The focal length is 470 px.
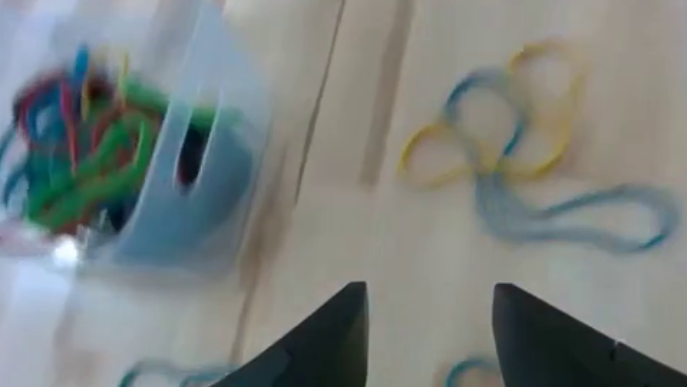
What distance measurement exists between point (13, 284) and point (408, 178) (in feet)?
0.833

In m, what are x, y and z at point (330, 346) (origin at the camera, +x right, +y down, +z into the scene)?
(-0.002, 0.024, 0.072)

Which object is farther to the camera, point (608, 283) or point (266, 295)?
point (266, 295)

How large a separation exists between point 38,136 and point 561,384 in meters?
0.309

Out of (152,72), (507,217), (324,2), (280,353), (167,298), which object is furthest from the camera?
(152,72)

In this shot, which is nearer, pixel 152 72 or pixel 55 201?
pixel 55 201

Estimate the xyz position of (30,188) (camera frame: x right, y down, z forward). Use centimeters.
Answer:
(-16.7, -0.2, 26.7)

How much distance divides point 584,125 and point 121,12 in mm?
328

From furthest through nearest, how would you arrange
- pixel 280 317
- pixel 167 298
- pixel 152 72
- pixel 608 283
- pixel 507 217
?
1. pixel 152 72
2. pixel 167 298
3. pixel 280 317
4. pixel 507 217
5. pixel 608 283

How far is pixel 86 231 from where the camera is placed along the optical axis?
246mm

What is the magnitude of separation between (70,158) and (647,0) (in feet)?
1.026

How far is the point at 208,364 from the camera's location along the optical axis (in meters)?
0.242

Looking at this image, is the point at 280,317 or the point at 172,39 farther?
the point at 172,39

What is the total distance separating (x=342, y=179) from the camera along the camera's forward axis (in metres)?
0.254

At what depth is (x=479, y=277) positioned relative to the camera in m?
0.212

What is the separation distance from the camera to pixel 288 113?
28.1 centimetres

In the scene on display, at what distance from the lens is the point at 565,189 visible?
0.212 meters

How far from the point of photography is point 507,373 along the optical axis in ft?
0.298

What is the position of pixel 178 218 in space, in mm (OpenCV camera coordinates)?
(-73, 12, 214)

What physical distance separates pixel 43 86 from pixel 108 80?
6.4 centimetres

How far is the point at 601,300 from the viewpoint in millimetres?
191

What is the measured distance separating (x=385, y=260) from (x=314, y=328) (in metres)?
0.153

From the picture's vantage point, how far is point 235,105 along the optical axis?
296 millimetres
